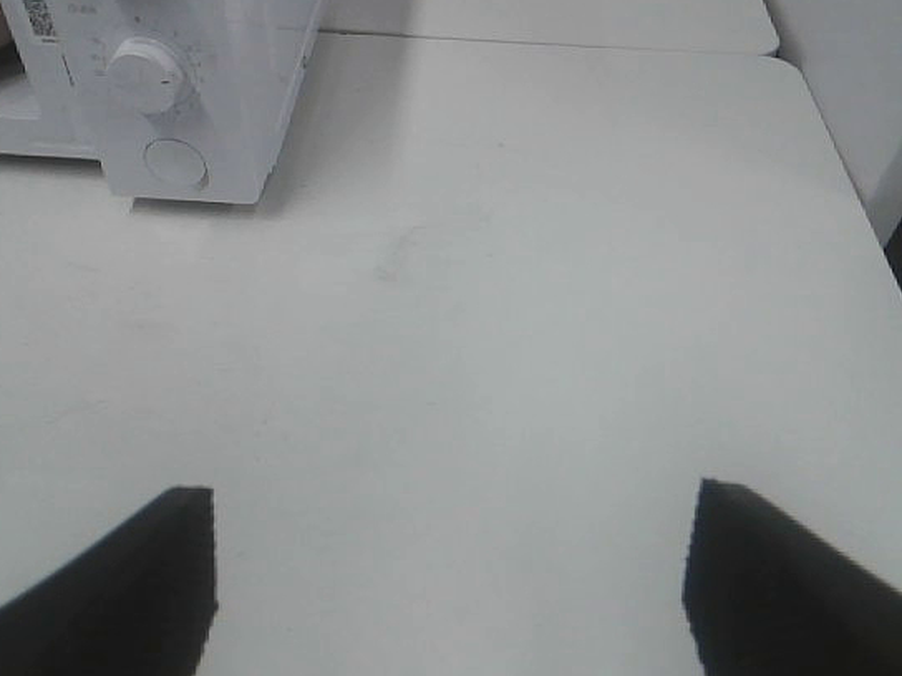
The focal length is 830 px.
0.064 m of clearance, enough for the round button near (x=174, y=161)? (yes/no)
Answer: yes
